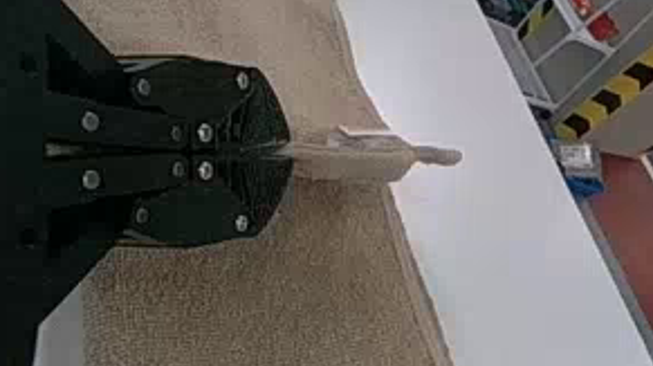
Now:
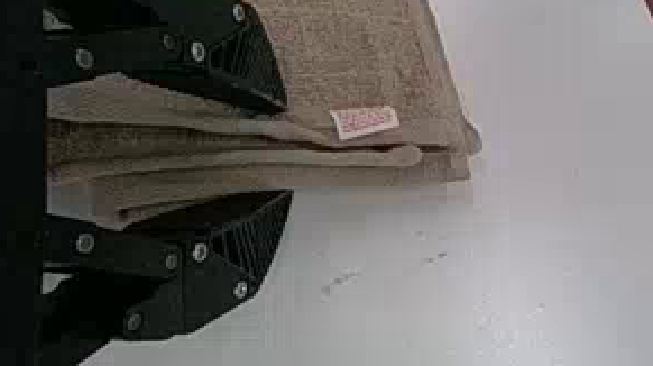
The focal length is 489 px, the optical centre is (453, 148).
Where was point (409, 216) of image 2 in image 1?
out of view
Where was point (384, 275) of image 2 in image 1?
out of view
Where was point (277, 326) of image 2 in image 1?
out of view
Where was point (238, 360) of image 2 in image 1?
out of view
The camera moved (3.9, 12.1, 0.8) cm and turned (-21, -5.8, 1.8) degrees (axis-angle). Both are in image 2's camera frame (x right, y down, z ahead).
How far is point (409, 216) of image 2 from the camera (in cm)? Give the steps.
Same point in image 1: out of view, so can't triangulate
Depth: about 23.2 cm
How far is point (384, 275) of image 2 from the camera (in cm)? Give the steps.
Same point in image 1: out of view, so can't triangulate
Depth: about 21.6 cm
